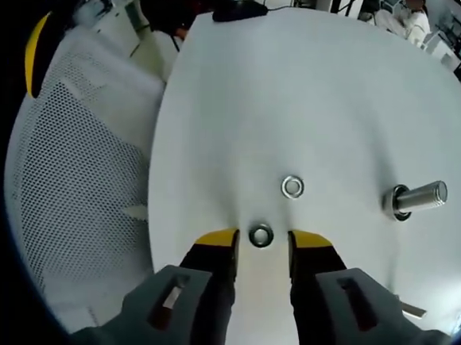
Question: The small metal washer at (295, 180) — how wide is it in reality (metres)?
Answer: 0.018 metres

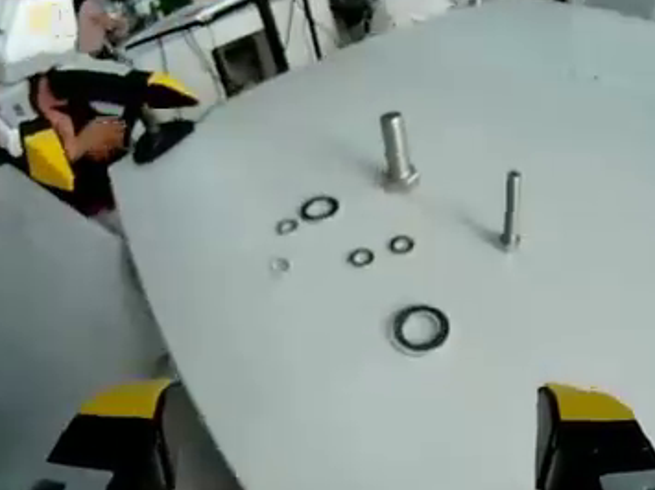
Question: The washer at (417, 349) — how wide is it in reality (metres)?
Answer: 0.034 metres

